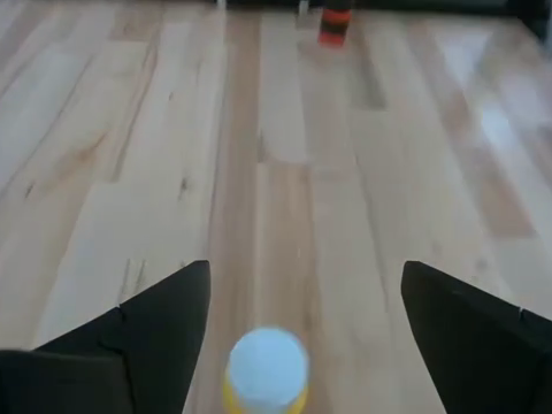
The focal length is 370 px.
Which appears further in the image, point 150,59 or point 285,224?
point 150,59

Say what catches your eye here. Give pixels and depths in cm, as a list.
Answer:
- white cap (268, 362): 12.4 cm

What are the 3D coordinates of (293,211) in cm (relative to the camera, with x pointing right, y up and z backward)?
(1.4, -0.3, -29.0)

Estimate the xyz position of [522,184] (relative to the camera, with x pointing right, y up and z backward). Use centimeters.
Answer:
(21.7, 2.0, -32.1)

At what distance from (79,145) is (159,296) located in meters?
0.293

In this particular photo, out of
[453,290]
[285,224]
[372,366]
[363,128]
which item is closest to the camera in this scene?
[453,290]

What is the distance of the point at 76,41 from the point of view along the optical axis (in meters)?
0.421

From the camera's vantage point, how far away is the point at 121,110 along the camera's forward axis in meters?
0.352

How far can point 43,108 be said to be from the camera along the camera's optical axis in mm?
348

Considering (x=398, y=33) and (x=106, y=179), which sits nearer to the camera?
(x=106, y=179)

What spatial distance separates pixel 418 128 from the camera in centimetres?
36.0

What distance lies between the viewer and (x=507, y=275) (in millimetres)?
264

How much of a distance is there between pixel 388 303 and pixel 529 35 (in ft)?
1.531

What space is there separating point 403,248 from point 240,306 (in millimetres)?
126

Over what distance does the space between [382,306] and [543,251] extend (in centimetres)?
14.2

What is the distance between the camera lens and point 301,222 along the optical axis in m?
0.284

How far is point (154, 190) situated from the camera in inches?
11.64

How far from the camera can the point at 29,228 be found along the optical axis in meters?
0.268
